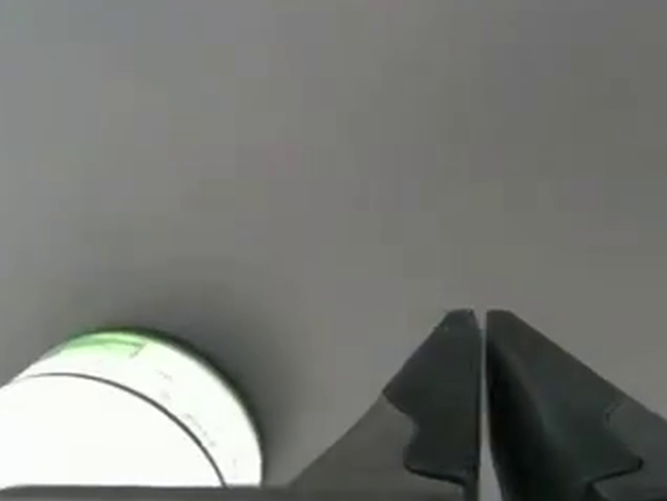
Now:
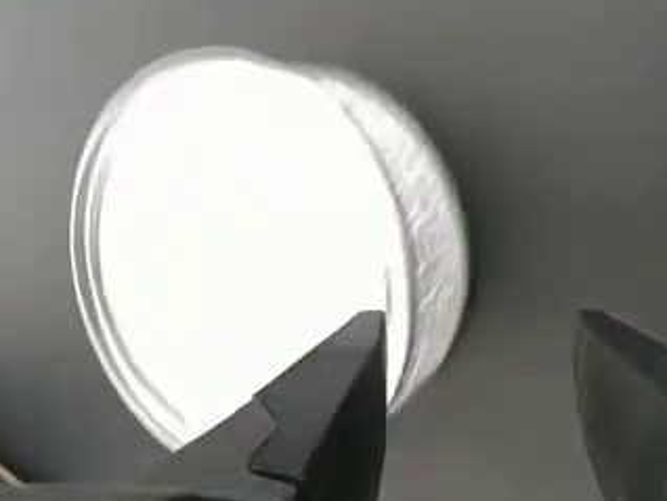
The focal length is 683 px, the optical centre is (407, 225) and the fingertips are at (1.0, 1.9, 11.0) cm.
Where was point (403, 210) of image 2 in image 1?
[195, 435]
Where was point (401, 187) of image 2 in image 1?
[188, 421]
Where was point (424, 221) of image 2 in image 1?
[211, 431]
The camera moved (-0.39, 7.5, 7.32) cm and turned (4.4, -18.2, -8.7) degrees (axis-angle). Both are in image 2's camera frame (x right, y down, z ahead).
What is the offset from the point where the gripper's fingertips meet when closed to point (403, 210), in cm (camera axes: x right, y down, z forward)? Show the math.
In image 1: (195, 435)
Lens distortion: small
Without the rotation = (195, 435) rotated by (-4.4, 18.2, 8.7) degrees = (383, 464)
Disparity in y = 464 - 210 = 254 px
Pixels from centre = 464 - 225 = 239 px
Depth = (focal length · move down - pixels from centre · move ahead) / disparity = (683 · 7.5 - 239 · 7.32) / 254 = (5122.5 - 1749.48) / 254 = 3373.02 / 254 = 13.3 cm
Right of the camera = (x - centre x) · depth / focal length = (403 - 407) · 13.3 / 683 = -0.1 cm
Down from the camera = (y - centre y) · depth / focal length = (210 - 225) · 13.3 / 683 = -0.3 cm
Offset = (right, down, depth) - fingertips = (-0.1, -0.3, 13.3) - (1.0, 1.9, 11.0) = (-1.1, -2.2, 2.3) cm
Is that point where the fingertips would close? no
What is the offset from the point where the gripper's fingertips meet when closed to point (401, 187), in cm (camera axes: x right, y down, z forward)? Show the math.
In image 1: (188, 421)
Lens distortion: small
Without the rotation = (188, 421) rotated by (-4.4, 18.2, 8.7) degrees = (379, 448)
Disparity in y = 448 - 187 = 261 px
Pixels from centre = 448 - 225 = 223 px
Depth = (focal length · move down - pixels from centre · move ahead) / disparity = (683 · 7.5 - 223 · 7.32) / 261 = (5122.5 - 1632.36) / 261 = 3490.14 / 261 = 13.4 cm
Right of the camera = (x - centre x) · depth / focal length = (401 - 407) · 13.4 / 683 = -0.1 cm
Down from the camera = (y - centre y) · depth / focal length = (187 - 225) · 13.4 / 683 = -0.7 cm
Offset = (right, down, depth) - fingertips = (-0.1, -0.7, 13.4) - (1.0, 1.9, 11.0) = (-1.1, -2.6, 2.4) cm
Is that point where the fingertips would close? no
